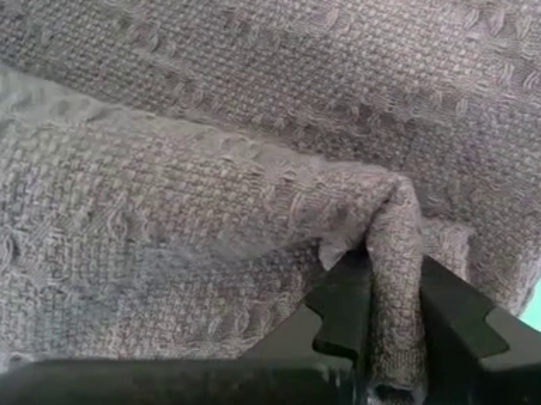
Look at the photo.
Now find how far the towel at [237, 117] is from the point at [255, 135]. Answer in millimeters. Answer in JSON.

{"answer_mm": 7}

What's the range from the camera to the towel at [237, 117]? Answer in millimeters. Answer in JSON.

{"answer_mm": 121}

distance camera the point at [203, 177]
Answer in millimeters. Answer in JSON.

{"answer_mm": 101}

